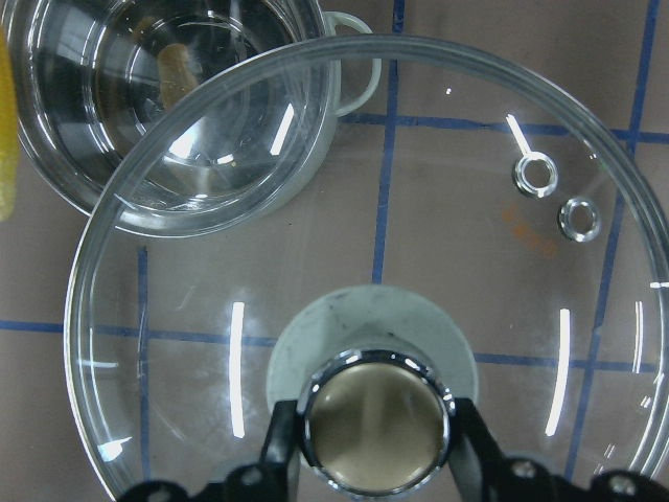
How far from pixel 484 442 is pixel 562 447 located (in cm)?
48.8

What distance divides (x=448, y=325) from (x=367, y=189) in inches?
13.58

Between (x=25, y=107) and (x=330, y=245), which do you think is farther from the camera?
(x=330, y=245)

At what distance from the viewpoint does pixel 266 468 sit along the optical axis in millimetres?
113

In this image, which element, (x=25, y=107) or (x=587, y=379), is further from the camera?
(x=587, y=379)

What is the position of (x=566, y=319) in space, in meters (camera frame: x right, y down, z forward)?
(0.238, 0.076, 0.510)

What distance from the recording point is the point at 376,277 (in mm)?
507

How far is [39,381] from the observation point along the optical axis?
53.5cm

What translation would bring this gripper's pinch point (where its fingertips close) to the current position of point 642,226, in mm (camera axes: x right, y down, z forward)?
(105, -68, 25)

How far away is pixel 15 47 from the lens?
0.345 m

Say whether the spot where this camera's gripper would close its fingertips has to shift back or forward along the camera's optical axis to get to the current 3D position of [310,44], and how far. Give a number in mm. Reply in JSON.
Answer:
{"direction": "forward", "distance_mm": 20}

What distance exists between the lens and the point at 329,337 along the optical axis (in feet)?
0.496

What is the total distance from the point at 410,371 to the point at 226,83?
12.4 centimetres

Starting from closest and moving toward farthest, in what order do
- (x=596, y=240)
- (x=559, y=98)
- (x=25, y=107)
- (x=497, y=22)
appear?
(x=559, y=98) → (x=25, y=107) → (x=497, y=22) → (x=596, y=240)

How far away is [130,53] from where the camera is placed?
1.402ft

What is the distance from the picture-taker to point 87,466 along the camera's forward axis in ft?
1.812

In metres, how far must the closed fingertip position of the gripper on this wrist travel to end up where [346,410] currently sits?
0.033

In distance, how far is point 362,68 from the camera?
0.468 metres

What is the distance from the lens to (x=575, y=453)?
53.4cm

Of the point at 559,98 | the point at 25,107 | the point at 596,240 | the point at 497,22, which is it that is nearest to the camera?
the point at 559,98

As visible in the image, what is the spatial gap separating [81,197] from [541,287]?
0.438 m

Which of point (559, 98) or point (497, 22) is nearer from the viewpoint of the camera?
point (559, 98)

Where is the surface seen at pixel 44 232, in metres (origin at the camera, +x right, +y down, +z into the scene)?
(-0.310, -0.016, 0.505)

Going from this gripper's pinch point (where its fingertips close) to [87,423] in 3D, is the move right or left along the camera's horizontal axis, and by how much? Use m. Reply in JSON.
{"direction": "left", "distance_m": 0.112}

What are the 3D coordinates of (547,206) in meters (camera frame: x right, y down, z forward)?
(0.209, -0.042, 0.490)

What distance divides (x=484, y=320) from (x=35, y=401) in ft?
1.658

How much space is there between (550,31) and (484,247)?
8.49 inches
